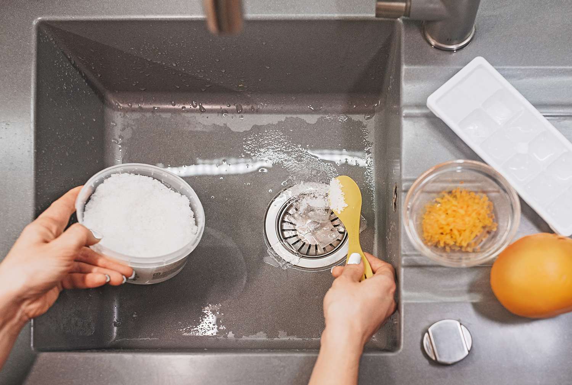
Which one's nearer, the sink drain strainer or the glass bowl?
(1) the glass bowl
(2) the sink drain strainer
(1) the glass bowl
Estimate the camera's range to the stainless steel drain ring.
(1) 421.0 cm
(2) 230.3 cm
(3) 126.0 cm
(4) 68.9 cm
(4) 68.9 cm
Tell me how far into the scene the kitchen sink sits, measured from the camera.
(1) 71.0 cm
(2) 136.5 cm
(1) 71.0 cm
